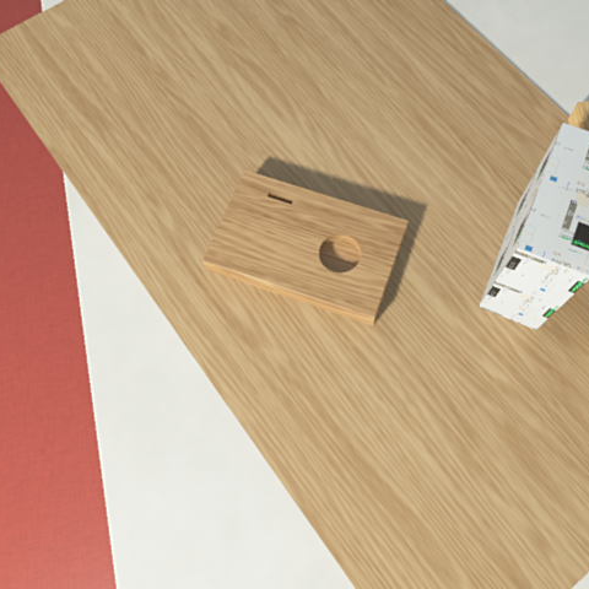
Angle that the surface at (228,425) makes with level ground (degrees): 1
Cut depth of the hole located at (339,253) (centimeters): 1
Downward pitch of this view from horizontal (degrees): 69
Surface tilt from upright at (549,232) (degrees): 90
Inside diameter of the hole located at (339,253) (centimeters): 3
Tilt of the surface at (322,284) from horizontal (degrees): 0
